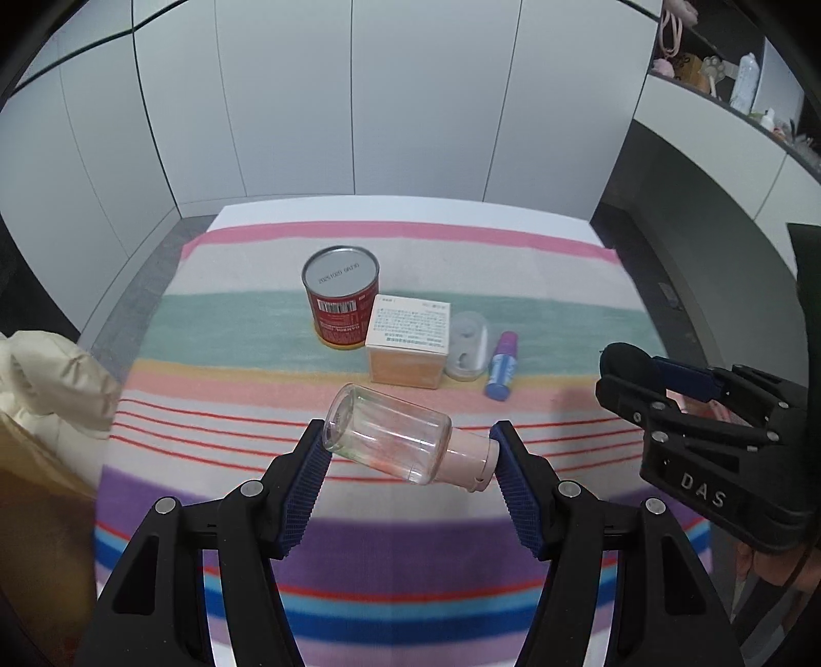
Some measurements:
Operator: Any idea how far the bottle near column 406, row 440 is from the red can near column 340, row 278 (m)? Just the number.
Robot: 0.140
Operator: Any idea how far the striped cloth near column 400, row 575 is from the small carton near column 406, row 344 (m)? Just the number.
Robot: 0.148
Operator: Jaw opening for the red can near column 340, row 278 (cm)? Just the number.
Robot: 4.6
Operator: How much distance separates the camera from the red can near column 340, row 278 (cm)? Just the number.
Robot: 21.0
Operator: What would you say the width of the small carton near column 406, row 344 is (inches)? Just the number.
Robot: 2.0
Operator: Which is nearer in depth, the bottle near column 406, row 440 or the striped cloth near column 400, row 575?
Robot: bottle
